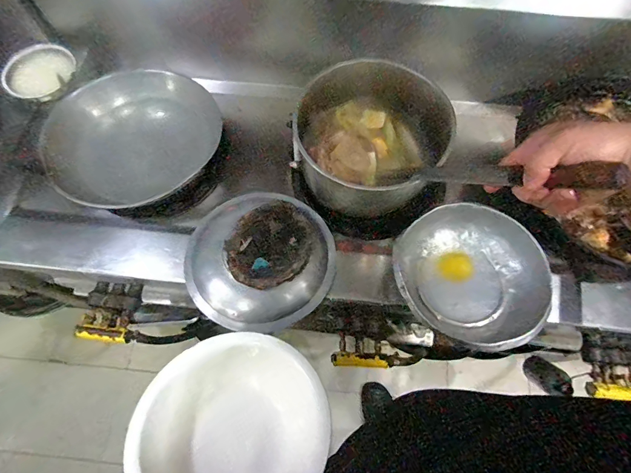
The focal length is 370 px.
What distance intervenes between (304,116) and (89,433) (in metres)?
1.400

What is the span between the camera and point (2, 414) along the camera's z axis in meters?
1.215

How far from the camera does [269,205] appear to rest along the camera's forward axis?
27.34 inches

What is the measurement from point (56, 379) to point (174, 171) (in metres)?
1.056

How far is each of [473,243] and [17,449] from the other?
1546 millimetres

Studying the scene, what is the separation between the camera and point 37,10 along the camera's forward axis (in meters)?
0.806

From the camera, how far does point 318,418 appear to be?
0.483 meters

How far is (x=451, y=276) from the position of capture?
720mm

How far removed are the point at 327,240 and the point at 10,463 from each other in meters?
1.332

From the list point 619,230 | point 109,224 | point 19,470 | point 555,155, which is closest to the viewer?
point 555,155

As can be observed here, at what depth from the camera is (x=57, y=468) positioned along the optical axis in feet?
4.117

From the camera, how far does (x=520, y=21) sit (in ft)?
2.536

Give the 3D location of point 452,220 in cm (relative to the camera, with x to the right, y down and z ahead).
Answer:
(27.5, -3.2, 73.3)

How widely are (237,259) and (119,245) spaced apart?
27.5cm

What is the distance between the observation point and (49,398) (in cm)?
131.0

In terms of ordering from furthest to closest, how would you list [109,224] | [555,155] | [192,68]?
[192,68]
[109,224]
[555,155]

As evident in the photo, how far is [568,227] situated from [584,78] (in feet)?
1.144

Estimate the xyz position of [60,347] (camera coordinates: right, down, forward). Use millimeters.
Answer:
(-954, 415, 1365)

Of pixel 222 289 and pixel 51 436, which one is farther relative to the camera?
pixel 51 436

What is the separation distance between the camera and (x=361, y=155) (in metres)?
0.686

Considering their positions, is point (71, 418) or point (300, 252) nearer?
point (300, 252)

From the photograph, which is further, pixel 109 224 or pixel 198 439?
pixel 109 224

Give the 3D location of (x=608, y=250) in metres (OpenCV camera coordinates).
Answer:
(0.525, 0.026, 0.655)
